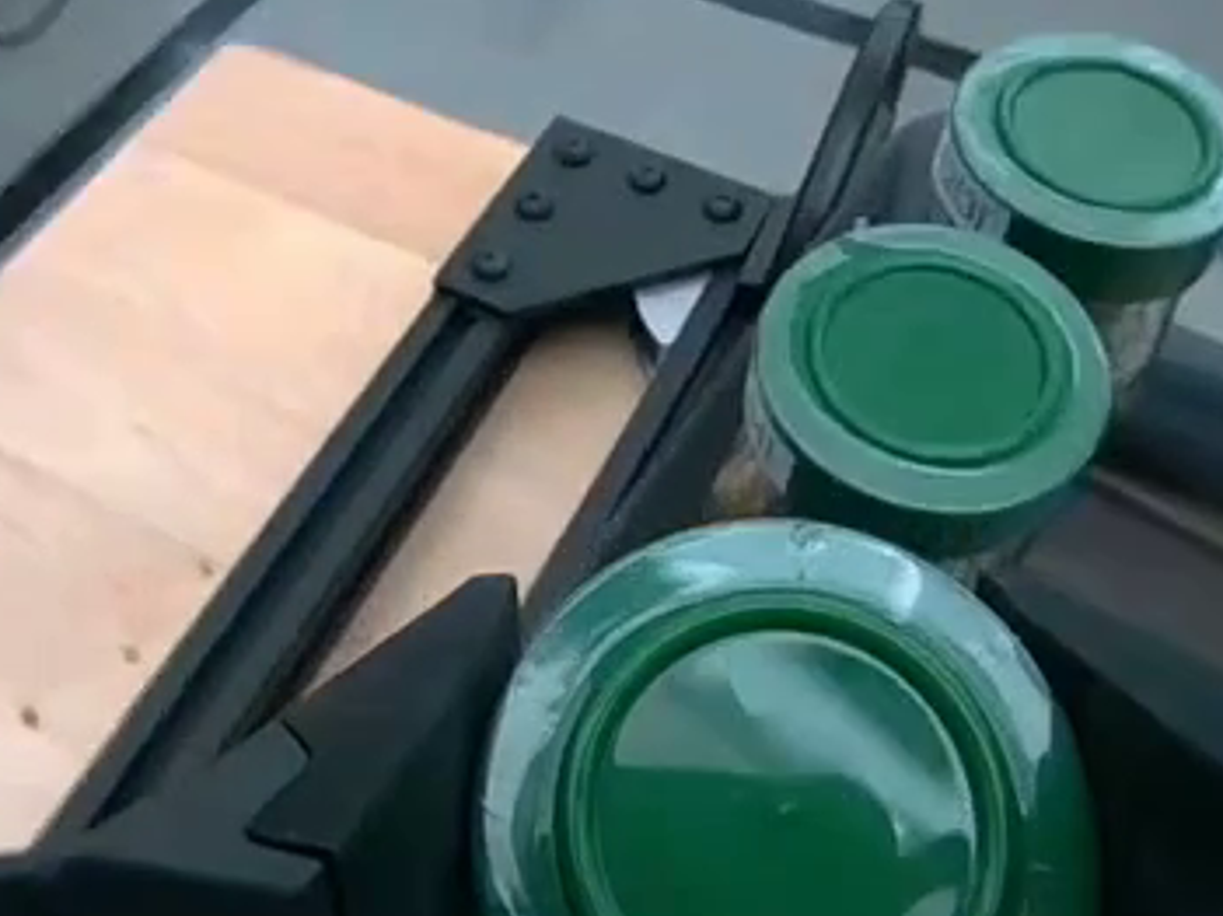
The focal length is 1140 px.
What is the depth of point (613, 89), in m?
1.528
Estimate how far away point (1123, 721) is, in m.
0.077
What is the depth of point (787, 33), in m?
1.587
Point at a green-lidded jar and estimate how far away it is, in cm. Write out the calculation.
Pixel: (794, 858)
Endpoints: (483, 786), (1084, 786)
Size in pixels = 1084 − 483 = 601 px
Real size ≈ 4.3 cm
Distance from the camera = focal length × real size / size in pixels = 1140 × 4.3 / 601 = 8.2 cm
